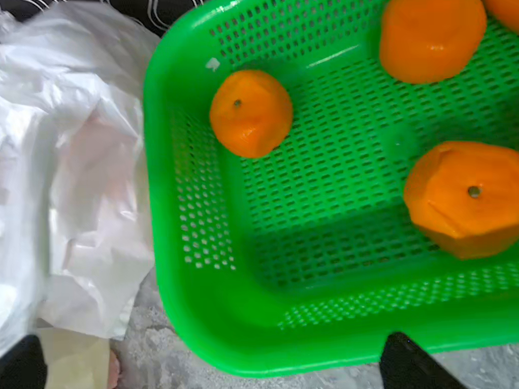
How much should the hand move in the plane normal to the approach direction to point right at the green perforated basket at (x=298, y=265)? It's 6.7 cm to the right and 11.6 cm down.
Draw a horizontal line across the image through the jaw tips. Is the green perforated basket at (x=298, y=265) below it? No.
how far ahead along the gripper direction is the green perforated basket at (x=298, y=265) 16.1 cm from the fingertips.
